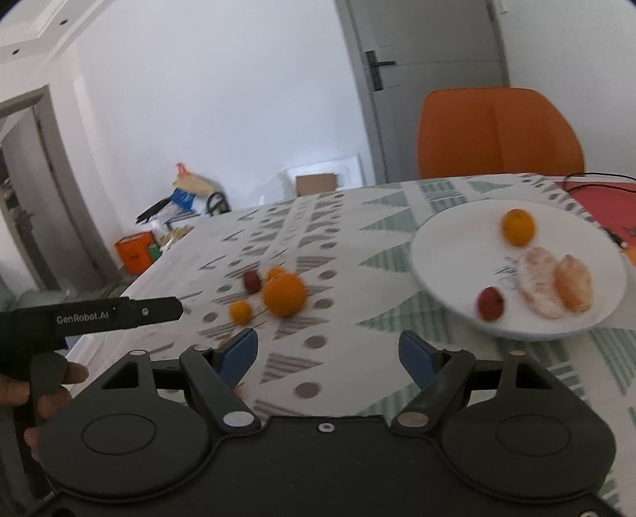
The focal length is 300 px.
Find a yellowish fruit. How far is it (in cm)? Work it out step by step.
Location: (239, 309)
Edge pixels: (241, 300), (241, 325)
Apparent size = 325 - 300 = 25 px
Real size ≈ 2.4 cm
Distance = focal length · real size / apparent size = 300 · 2.4 / 25 = 28.8 cm
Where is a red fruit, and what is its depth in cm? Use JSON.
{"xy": [491, 304], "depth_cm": 19.2}
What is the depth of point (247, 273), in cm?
31.7
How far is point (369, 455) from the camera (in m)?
0.05
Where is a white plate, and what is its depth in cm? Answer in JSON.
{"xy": [460, 253], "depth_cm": 26.8}
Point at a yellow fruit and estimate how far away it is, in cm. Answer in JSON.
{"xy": [517, 223], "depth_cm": 25.0}
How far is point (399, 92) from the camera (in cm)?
137.4
